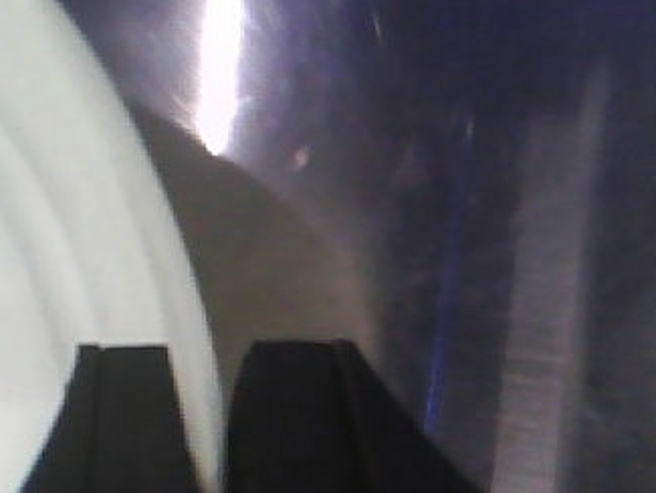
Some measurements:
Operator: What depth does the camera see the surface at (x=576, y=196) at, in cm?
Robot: About 20.1 centimetres from the camera.
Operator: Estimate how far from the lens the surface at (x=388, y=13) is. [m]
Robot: Somewhere near 0.209 metres.
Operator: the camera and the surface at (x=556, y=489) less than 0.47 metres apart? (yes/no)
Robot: Yes.
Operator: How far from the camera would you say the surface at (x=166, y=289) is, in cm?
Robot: 11.9 centimetres from the camera.
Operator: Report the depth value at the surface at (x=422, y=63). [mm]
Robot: Roughly 207 millimetres from the viewpoint.
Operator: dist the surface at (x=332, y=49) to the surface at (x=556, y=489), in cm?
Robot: It comes to 9.5 centimetres.
